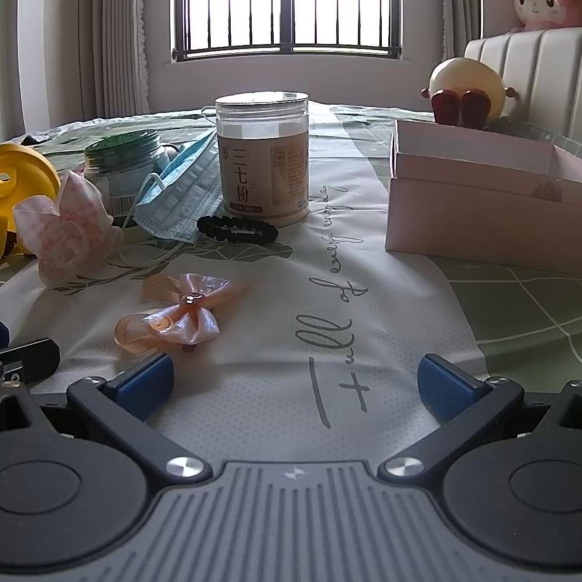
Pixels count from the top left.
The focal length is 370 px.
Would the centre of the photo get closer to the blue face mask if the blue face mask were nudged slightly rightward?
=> Yes.
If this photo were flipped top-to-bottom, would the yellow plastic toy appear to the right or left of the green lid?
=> Left.
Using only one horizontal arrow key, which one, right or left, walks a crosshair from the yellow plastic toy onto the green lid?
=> Right.
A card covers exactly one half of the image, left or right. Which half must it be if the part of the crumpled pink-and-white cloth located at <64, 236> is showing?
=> Right.
